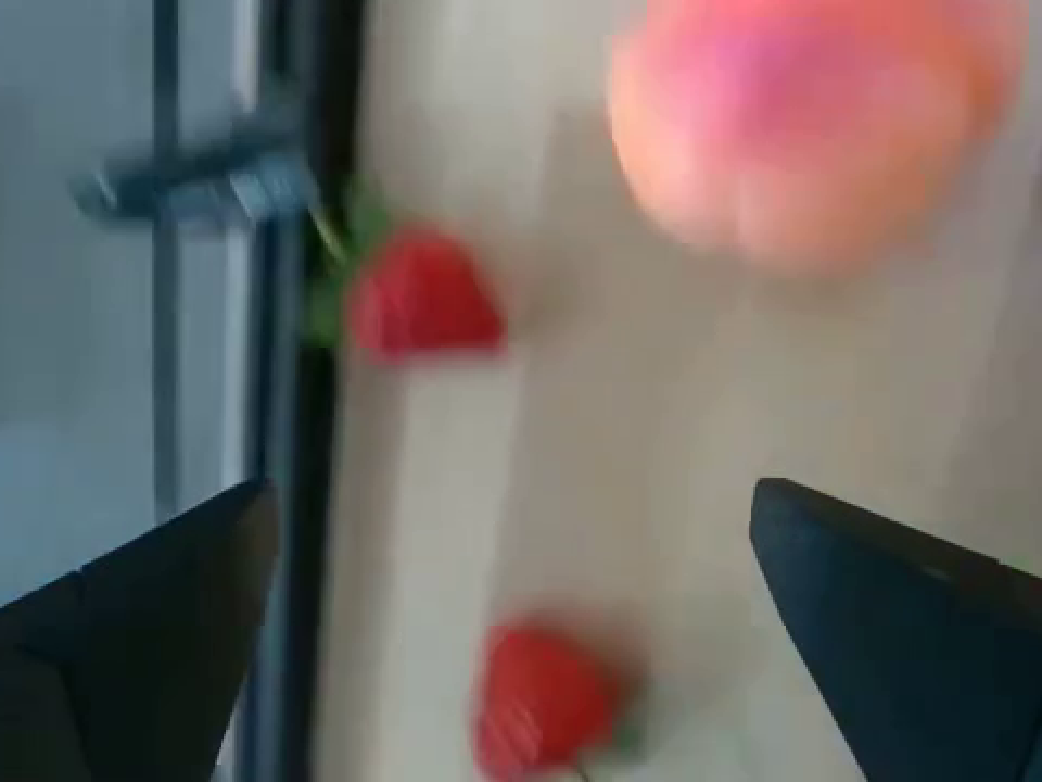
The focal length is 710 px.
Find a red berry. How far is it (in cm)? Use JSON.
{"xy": [422, 311], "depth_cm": 15.3}
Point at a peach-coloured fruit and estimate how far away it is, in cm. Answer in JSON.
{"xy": [804, 109], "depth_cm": 9.5}
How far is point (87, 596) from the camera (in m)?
0.067
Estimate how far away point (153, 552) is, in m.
0.078
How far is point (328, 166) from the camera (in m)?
0.162
